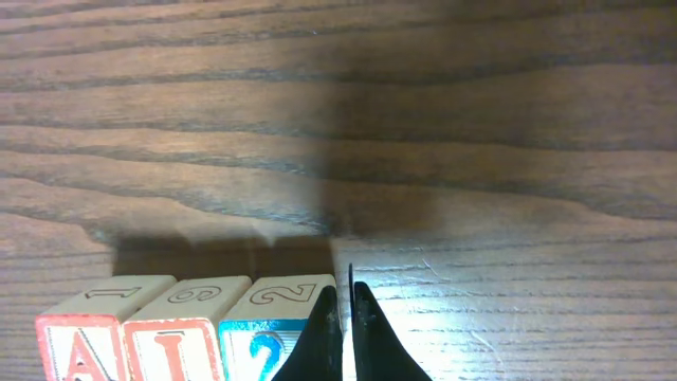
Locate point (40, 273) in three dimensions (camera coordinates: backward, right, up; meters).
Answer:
(-0.140, -0.121, -0.035)

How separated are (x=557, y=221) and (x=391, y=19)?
0.08m

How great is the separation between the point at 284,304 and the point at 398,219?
0.149 feet

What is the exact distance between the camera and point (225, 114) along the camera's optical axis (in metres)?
0.12

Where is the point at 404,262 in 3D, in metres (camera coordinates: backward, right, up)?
(-0.117, 0.024, -0.025)

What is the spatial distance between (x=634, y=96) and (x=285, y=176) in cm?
10.9

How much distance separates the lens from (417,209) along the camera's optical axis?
0.373ft

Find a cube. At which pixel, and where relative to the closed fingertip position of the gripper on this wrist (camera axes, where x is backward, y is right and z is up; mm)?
(78,344), offset (-10, -79, -13)

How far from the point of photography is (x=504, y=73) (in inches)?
4.09

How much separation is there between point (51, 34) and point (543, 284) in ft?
0.63

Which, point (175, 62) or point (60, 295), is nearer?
point (175, 62)

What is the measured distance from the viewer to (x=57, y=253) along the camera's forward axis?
0.14 meters

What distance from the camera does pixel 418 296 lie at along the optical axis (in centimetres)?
11.8

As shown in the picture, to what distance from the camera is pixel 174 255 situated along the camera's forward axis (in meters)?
0.13

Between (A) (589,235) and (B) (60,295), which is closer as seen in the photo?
(A) (589,235)

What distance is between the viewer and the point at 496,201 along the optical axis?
0.11m

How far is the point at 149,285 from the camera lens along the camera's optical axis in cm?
12.2

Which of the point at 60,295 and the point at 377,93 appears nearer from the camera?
the point at 377,93
